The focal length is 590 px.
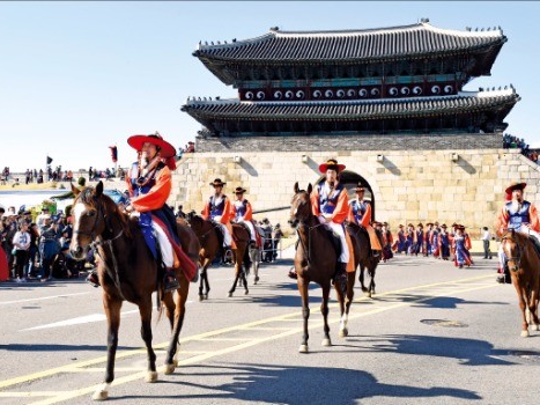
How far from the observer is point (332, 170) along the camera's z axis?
9.73m

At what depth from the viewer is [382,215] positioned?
3960 cm

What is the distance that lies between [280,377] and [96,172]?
4656 centimetres

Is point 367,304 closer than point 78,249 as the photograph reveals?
No

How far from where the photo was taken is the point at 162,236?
22.9 ft

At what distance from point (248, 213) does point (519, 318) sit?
725 cm

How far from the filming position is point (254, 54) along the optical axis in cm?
4249

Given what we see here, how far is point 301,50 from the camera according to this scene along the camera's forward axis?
43558 mm

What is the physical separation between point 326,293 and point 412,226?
96.4 feet

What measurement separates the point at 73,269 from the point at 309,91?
89.5 ft

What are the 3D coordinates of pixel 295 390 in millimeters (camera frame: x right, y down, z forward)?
(264, 1962, 6187)

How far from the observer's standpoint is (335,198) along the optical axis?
9.57 m

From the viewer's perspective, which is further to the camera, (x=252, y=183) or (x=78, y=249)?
(x=252, y=183)

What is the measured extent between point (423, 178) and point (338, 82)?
9358 millimetres

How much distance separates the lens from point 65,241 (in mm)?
18470

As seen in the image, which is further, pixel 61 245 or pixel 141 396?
pixel 61 245

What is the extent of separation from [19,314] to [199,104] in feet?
102

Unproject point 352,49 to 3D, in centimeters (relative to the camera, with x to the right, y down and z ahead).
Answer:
(595, -1113, 4323)

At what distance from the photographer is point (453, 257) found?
96.6ft

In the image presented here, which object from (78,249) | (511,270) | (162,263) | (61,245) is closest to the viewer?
(78,249)

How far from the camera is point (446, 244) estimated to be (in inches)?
1270

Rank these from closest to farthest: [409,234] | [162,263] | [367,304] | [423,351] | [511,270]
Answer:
[162,263]
[423,351]
[511,270]
[367,304]
[409,234]

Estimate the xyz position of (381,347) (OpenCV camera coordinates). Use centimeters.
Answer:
(156, 205, 841)
